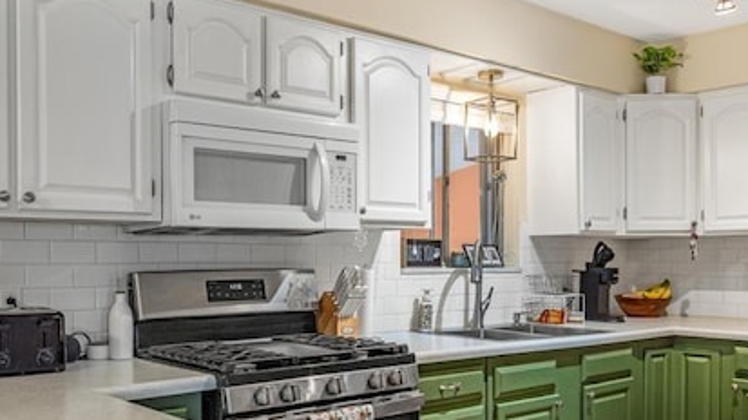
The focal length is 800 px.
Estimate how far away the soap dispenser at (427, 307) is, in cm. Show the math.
Opposite edges: (426, 288), (426, 331)
True size ~ 20.7 cm
Size in the image = 331 - 288 = 43 px
Distance from the camera = focal length * true size / size in the image = 800 * 20.7 / 43 = 385.1 cm
